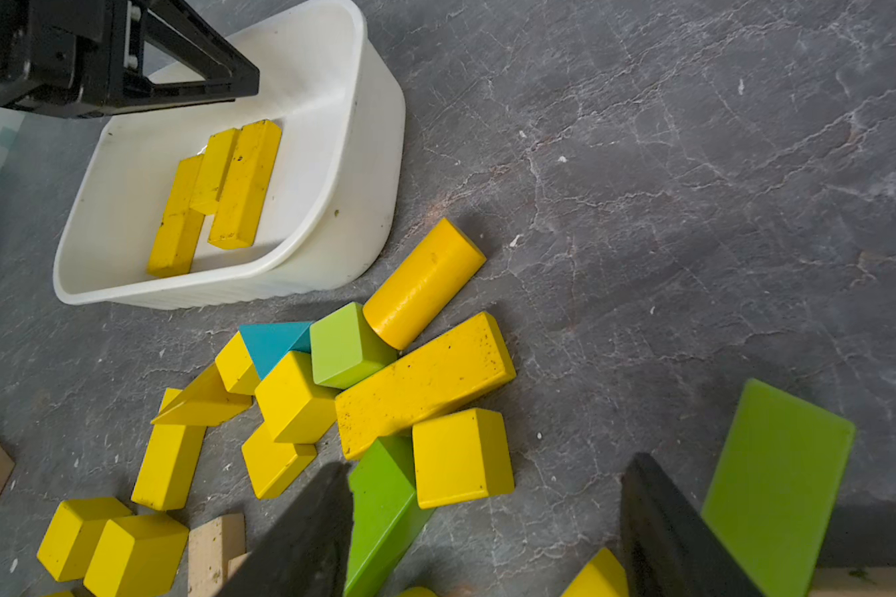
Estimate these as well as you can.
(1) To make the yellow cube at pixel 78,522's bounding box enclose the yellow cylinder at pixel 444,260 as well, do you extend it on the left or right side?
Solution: Right
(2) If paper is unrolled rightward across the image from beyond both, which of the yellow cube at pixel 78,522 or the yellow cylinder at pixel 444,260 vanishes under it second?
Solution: The yellow cylinder
